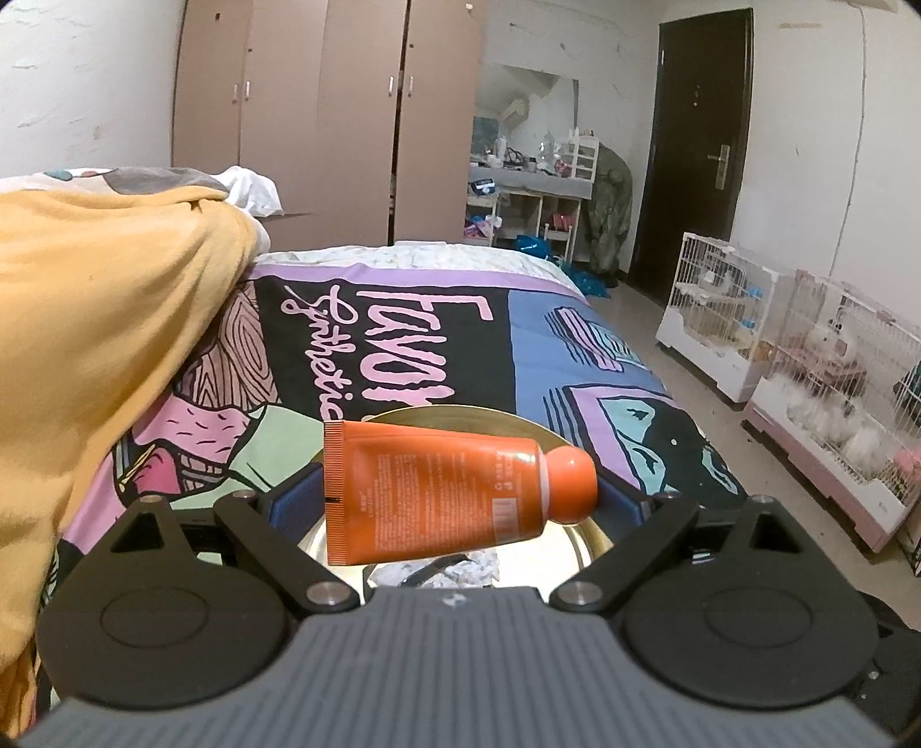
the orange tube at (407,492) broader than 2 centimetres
yes
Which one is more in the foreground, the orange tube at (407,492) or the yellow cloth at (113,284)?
It looks like the orange tube is nearer.
